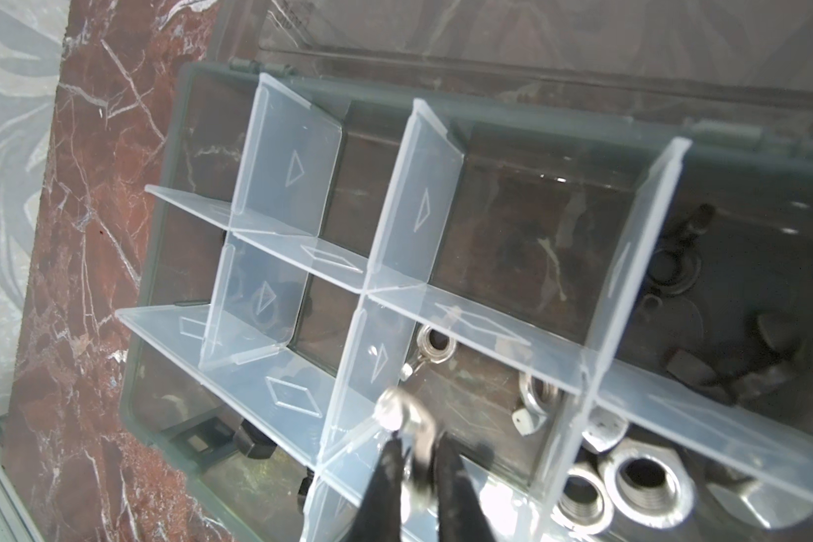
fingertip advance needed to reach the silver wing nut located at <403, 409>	1 cm
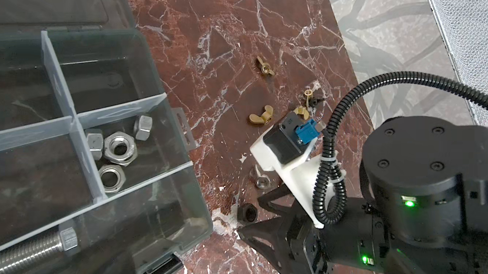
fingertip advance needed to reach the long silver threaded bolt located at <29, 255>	6 cm
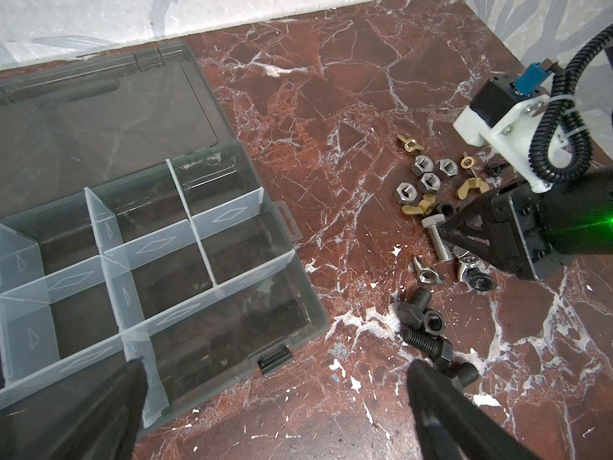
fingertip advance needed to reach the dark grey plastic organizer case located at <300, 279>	13 cm
